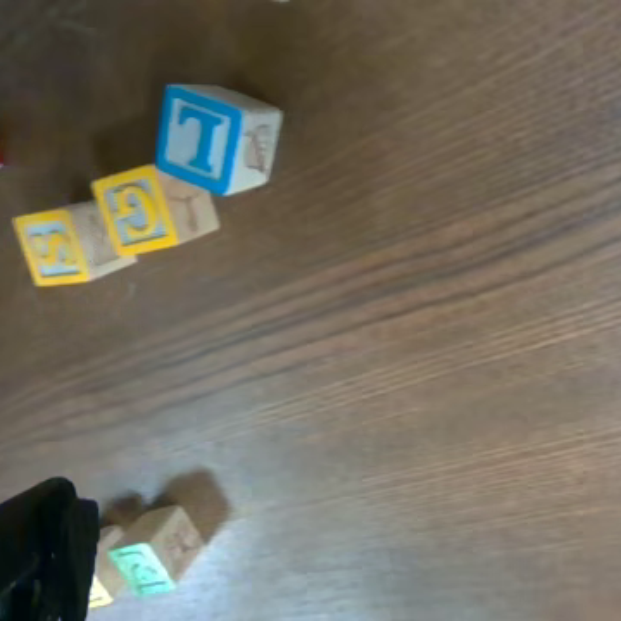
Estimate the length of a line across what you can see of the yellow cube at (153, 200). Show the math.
True size ~ 3.0 cm
Opposite edges: (142, 166), (168, 245)
Apparent size = sqrt((168 - 142)**2 + (245 - 166)**2) = 83 px
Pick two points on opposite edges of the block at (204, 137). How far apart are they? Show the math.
True size ~ 4.3 cm
Opposite edges: (159, 128), (275, 153)
Apparent size = sqrt((275 - 159)**2 + (153 - 128)**2) = 119 px
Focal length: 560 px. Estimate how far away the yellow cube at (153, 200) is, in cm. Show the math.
Distance from the camera = focal length * true size / apparent size = 560 * 3.0 / 83 = 20.2 cm
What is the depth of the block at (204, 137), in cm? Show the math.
Distance from the camera = focal length * true size / apparent size = 560 * 4.3 / 119 = 20.2 cm
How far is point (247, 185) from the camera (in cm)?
21.2
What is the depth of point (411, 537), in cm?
26.3
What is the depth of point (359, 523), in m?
0.270
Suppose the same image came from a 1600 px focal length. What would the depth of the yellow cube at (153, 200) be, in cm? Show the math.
Distance from the camera = focal length * true size / apparent size = 1600 * 3.0 / 83 = 57.8 cm
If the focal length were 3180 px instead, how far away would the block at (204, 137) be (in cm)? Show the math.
Distance from the camera = focal length * true size / apparent size = 3180 * 4.3 / 119 = 114.9 cm
